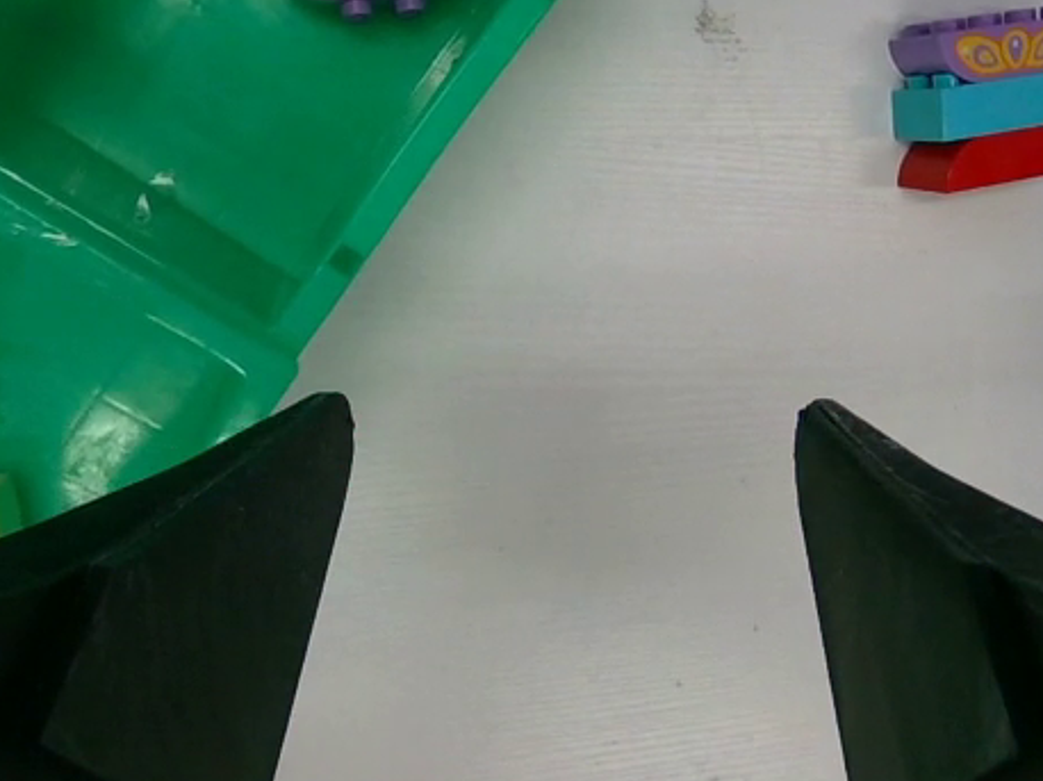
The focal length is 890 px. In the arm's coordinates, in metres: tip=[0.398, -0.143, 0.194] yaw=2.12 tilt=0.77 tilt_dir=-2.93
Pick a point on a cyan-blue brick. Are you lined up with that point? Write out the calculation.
Cyan-blue brick: pixel (939, 108)
Spot straight below the gripper: (435, 286)
Gap right in the picture ≈ 0.174 m
Gap up in the picture ≈ 0.062 m
Picture right, in the arm's axes = (cos(yaw), sin(yaw)) = (cos(2.12), sin(2.12)) = (-0.522, 0.853)
Picture up, in the arm's axes = (-sin(yaw), cos(yaw)) = (-0.853, -0.522)
Move = gap right · picture right + gap up · picture up = 0.174 · (-0.522, 0.853) + 0.062 · (-0.853, -0.522) = (-0.144, 0.116) m
Goal = tip + move = (0.398, -0.143) + (-0.144, 0.116) = (0.254, -0.027) m
Length of the move = √((-0.144)² + 0.116²) = 0.185 m
Lined up (within 0.02 m)? 0.185 ≥ 0.02, so no
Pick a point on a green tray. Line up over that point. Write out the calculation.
Green tray: pixel (149, 153)
Spot straight below the gripper: (435, 286)
Gap right in the picture ≈ -0.089 m
Gap up in the picture ≈ 0.045 m
Picture right, in the arm's axes = (cos(yaw), sin(yaw)) = (cos(2.12), sin(2.12)) = (-0.522, 0.853)
Picture up, in the arm's axes = (-sin(yaw), cos(yaw)) = (-0.853, -0.522)
Move = gap right · picture right + gap up · picture up = -0.089 · (-0.522, 0.853) + 0.045 · (-0.853, -0.522) = (0.008, -0.099) m
Goal = tip + move = (0.398, -0.143) + (0.008, -0.099) = (0.406, -0.242) m
Length of the move = √(0.008² + (-0.099)²) = 0.099 m
Lined up already (within 0.02 m)? 0.099 ≥ 0.02, so no
